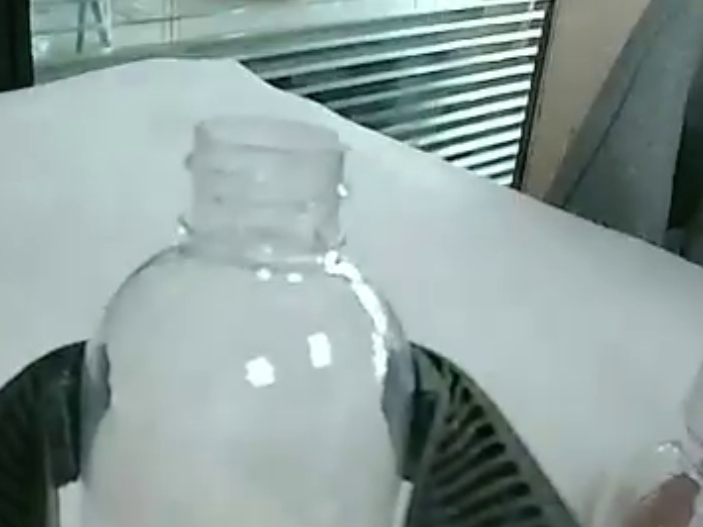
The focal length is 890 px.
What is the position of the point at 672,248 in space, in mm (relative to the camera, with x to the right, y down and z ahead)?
(200, -10, 588)

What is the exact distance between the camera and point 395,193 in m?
0.58

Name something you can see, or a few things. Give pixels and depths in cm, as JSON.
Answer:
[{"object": "bottle", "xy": [244, 446], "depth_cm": 11.5}]

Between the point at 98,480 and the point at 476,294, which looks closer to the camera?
the point at 98,480

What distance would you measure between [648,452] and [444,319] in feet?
0.37

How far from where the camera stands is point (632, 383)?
422 millimetres

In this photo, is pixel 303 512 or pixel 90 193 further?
pixel 90 193

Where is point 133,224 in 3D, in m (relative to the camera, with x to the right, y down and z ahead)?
(-0.123, -0.022, 0.497)

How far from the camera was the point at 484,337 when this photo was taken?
436 millimetres

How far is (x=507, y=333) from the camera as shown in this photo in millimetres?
443

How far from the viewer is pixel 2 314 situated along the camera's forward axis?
0.40 meters

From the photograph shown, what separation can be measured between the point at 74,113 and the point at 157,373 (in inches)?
22.54

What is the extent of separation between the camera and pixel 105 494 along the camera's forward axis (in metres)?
0.12

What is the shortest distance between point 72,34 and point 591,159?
52.8cm

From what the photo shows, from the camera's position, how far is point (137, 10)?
89.7 cm

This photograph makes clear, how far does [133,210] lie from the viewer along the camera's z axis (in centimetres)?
51.3

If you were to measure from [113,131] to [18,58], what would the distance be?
0.20 metres

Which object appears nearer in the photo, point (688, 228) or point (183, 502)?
point (183, 502)
